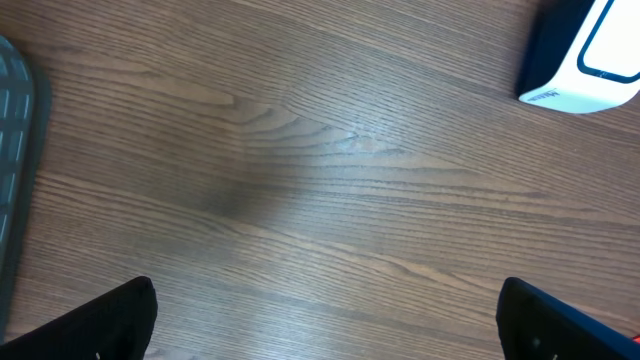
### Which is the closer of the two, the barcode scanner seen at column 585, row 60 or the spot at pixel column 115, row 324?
the spot at pixel column 115, row 324

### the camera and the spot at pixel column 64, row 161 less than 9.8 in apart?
no

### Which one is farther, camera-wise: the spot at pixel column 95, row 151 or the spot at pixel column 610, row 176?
the spot at pixel column 610, row 176

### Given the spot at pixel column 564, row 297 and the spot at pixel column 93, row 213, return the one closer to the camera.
the spot at pixel column 93, row 213

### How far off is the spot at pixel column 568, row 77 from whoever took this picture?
12.0 in

